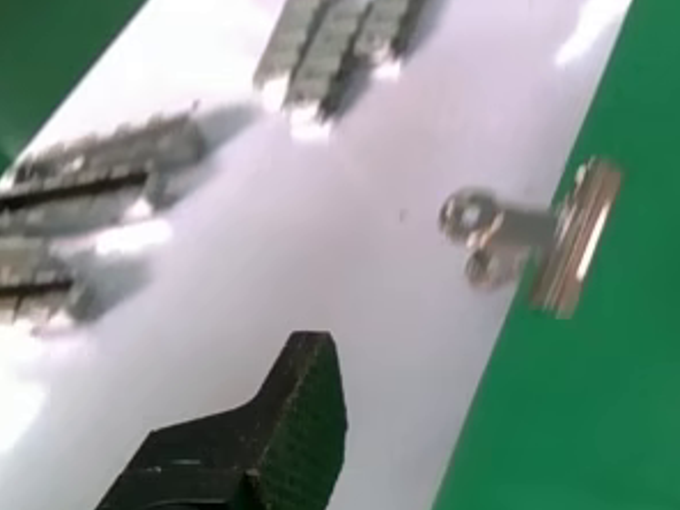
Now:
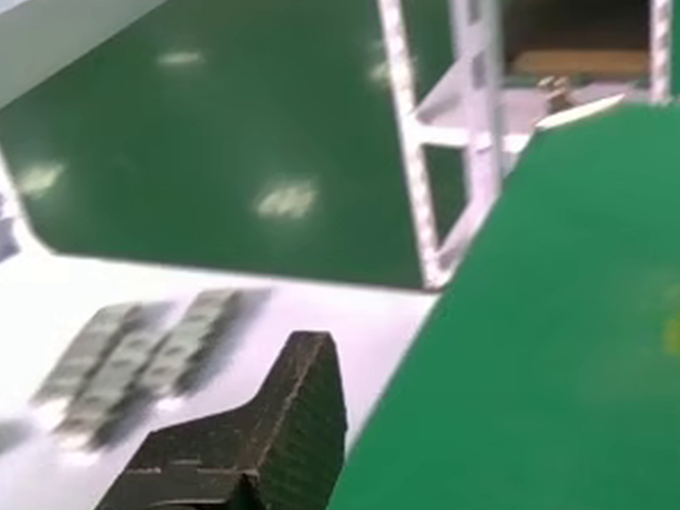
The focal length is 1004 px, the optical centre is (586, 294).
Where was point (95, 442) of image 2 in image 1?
[323, 112]
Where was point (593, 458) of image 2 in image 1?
out of view
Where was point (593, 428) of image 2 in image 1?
out of view
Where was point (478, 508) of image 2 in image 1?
out of view
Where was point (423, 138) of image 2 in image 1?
out of view
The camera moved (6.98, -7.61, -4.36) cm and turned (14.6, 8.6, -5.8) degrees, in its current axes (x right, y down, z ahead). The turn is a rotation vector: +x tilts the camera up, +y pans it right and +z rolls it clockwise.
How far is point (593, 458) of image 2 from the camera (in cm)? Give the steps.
In image 1: out of view, so can't triangulate
Estimated depth ≈ 50.3 cm
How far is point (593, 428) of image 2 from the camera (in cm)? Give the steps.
In image 1: out of view, so can't triangulate
Estimated depth ≈ 52.1 cm
